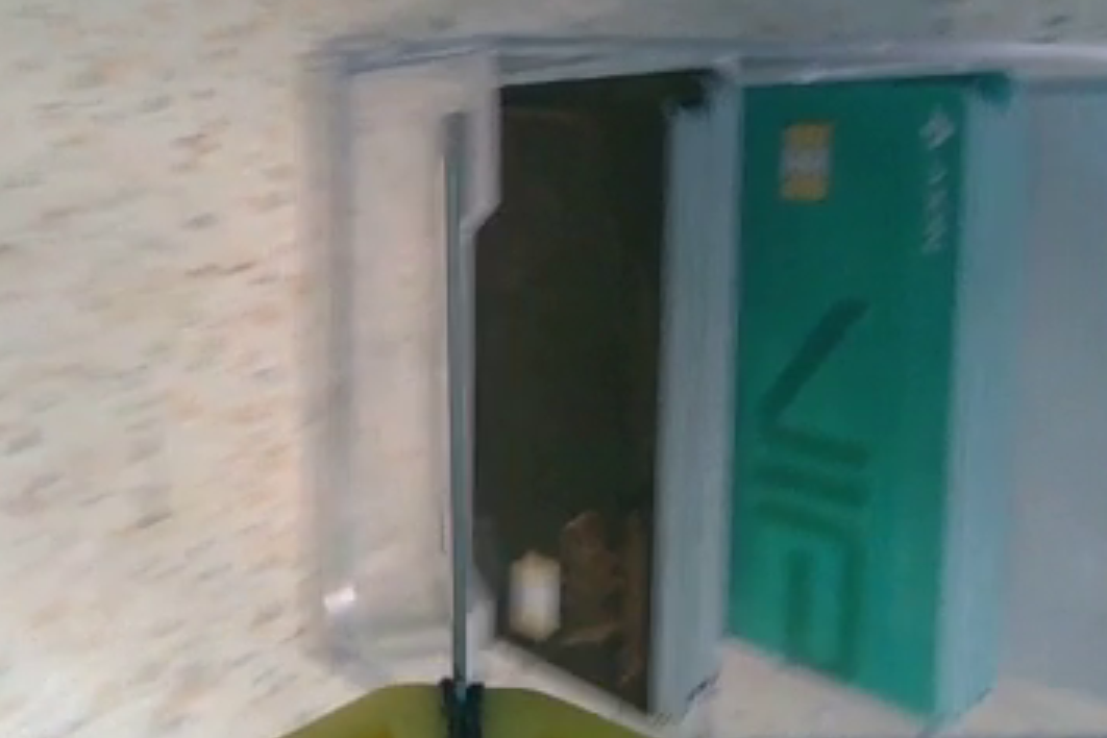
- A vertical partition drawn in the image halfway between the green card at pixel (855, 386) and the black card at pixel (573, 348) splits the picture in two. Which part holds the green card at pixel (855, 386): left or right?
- right
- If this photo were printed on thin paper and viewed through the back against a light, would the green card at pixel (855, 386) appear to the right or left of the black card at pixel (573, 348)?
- left
